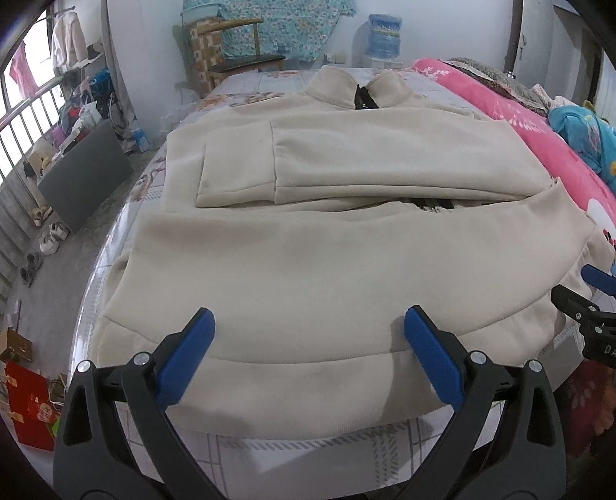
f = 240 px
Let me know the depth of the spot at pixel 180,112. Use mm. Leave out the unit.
1208
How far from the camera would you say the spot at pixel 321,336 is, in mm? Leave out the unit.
110
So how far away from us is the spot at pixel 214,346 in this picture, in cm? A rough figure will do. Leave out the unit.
11
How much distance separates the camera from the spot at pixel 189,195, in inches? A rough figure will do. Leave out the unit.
6
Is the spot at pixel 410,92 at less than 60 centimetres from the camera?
Yep
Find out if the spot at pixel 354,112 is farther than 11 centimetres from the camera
Yep
